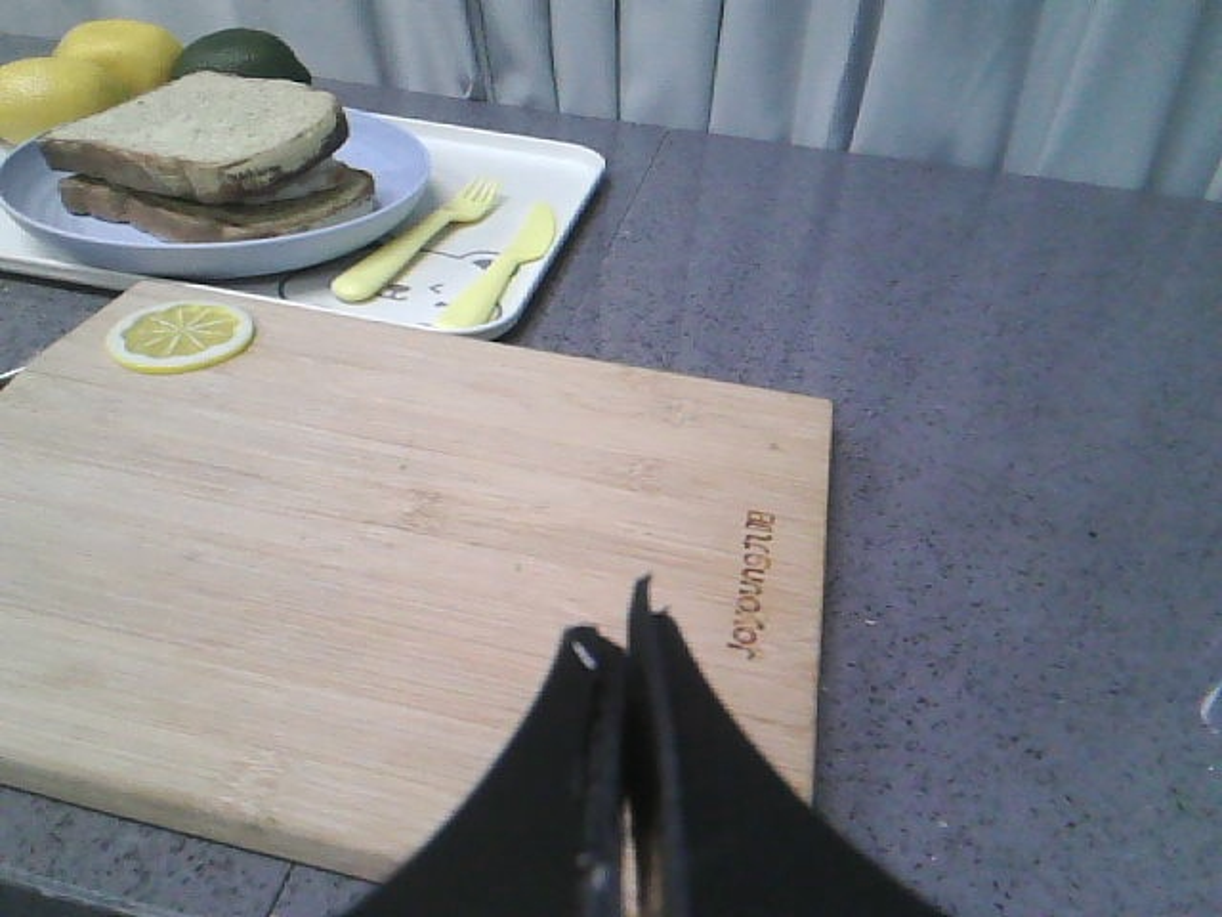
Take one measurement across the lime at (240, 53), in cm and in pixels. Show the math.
Physical size ≈ 6.9 cm
Edge pixels: (185, 51), (295, 56)
Apparent size = √((295 - 185)² + (56 - 51)²) = 110 px
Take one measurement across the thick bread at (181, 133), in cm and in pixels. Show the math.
Physical size ≈ 14.3 cm
Edge pixels: (75, 122), (333, 151)
Apparent size = √((333 - 75)² + (151 - 122)²) = 260 px
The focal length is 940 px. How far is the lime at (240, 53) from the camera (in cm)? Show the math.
Depth = focal length × physical size / apparent size = 940 × 6.9 / 110 = 59.0 cm
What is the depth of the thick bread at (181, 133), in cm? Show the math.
Depth = focal length × physical size / apparent size = 940 × 14.3 / 260 = 51.7 cm
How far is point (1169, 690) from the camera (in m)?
0.314
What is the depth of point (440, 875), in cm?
6.6
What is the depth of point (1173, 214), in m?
0.661
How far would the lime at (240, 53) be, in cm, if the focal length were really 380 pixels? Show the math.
Depth = focal length × physical size / apparent size = 380 × 6.9 / 110 = 23.8 cm
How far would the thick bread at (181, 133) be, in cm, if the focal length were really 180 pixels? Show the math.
Depth = focal length × physical size / apparent size = 180 × 14.3 / 260 = 9.9 cm
